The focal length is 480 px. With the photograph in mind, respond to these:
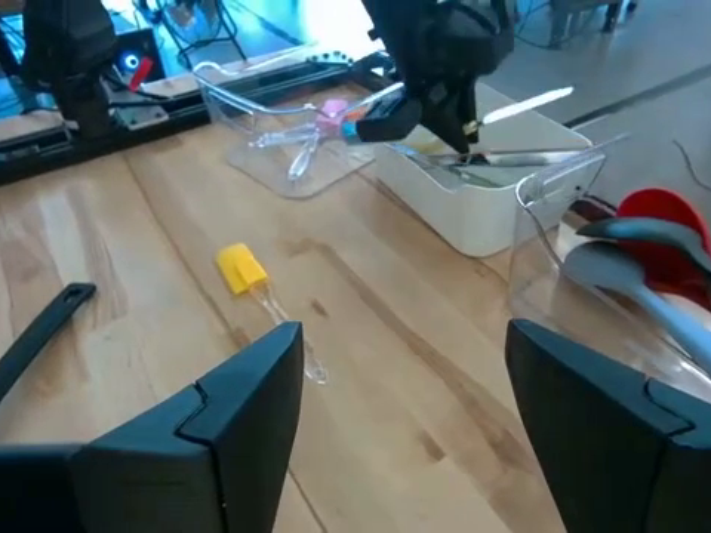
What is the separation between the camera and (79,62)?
51.3 centimetres

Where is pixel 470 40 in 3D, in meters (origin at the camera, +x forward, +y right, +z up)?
(0.369, 0.090, 0.176)

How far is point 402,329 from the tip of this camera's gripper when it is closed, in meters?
0.273

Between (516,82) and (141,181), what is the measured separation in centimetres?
275.6

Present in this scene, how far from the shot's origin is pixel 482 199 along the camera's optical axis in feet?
1.257

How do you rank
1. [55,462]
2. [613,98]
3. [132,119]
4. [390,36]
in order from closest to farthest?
[55,462]
[390,36]
[132,119]
[613,98]

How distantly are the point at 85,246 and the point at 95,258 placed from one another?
2.3 centimetres

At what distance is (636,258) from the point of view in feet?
1.173

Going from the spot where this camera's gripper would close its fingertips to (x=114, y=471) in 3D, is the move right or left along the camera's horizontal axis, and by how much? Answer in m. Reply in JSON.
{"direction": "left", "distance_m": 0.033}

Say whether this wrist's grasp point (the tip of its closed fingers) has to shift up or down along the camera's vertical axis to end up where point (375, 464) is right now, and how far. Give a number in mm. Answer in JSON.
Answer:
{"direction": "down", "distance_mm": 106}

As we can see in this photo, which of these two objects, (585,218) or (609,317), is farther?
(585,218)

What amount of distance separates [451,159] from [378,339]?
214 mm

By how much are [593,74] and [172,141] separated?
2.953 meters

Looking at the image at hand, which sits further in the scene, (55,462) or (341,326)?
(341,326)

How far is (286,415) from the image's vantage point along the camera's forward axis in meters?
0.089

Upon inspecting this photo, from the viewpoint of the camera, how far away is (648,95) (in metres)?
2.620

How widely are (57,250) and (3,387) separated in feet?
0.558

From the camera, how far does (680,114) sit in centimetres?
244.7

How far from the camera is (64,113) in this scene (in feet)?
1.834

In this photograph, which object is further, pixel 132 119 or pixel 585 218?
pixel 132 119

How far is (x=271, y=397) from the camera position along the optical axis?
8.0 cm

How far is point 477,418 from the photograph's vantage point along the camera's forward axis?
322 millimetres

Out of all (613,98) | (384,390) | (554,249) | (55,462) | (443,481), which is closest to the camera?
(55,462)

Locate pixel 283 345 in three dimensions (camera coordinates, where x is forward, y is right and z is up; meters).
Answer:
(0.092, -0.013, -0.015)

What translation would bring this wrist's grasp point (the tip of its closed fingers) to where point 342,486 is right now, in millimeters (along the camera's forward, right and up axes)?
(184, -21, -116)

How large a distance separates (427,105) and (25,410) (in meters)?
0.383

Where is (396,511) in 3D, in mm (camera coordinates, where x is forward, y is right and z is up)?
(281, 24, -143)
